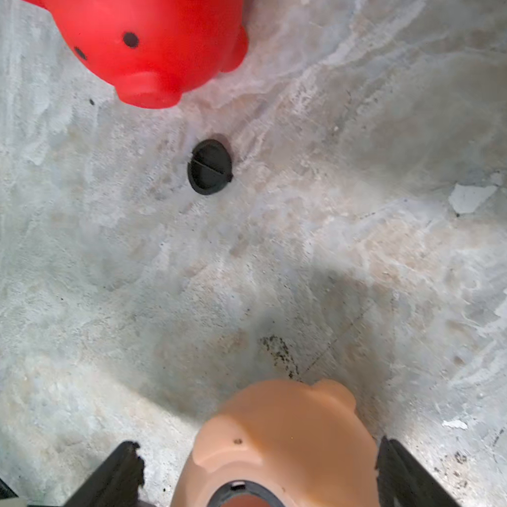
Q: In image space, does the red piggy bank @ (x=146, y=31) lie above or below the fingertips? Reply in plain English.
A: In the shot, the red piggy bank @ (x=146, y=31) is above the fingertips.
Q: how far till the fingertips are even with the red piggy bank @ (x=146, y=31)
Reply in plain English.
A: The forward distance from the fingertips along the approach axis to the red piggy bank @ (x=146, y=31) is 131 millimetres.
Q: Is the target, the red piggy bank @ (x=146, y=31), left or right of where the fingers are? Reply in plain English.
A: To reach the red piggy bank @ (x=146, y=31), the hand has to go left.
